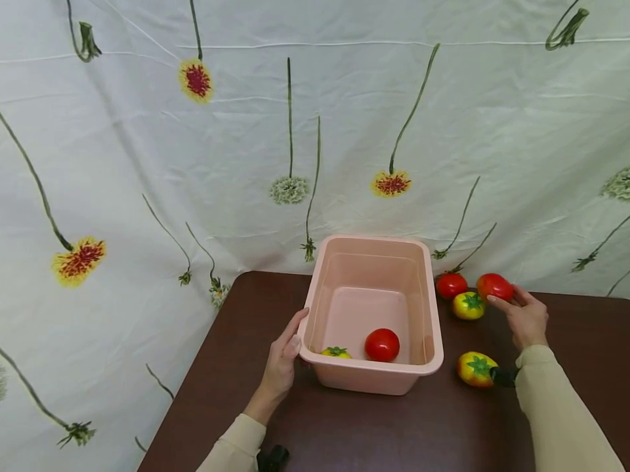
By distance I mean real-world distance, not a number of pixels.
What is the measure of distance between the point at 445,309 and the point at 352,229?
317 mm

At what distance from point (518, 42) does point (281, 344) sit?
582 mm

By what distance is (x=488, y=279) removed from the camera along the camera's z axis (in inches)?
25.10

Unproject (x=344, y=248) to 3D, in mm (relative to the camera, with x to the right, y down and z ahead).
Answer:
(70, 32, 736)

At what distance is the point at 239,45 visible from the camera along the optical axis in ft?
1.438

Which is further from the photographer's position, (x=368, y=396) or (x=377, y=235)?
(x=377, y=235)

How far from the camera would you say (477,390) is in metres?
0.590

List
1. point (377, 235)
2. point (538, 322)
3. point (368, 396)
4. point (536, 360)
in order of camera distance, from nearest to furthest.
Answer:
point (536, 360)
point (538, 322)
point (368, 396)
point (377, 235)

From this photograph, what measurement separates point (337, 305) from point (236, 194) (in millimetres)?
362

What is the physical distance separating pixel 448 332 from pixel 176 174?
698 mm

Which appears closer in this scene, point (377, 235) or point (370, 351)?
point (370, 351)

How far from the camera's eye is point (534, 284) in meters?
0.739

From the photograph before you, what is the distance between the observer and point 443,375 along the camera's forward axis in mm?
634

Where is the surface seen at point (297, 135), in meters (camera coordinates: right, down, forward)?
(-0.029, -0.184, 0.526)

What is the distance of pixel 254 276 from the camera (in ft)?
2.999

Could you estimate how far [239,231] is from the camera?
707 mm

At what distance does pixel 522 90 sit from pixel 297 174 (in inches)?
14.80

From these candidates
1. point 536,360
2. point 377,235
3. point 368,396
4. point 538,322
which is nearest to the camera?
point 536,360

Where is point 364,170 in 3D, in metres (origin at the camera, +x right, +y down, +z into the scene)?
(0.093, -0.136, 0.582)

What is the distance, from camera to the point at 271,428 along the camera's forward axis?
55.8cm

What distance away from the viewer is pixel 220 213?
2.145ft

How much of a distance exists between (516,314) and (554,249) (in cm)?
21.4
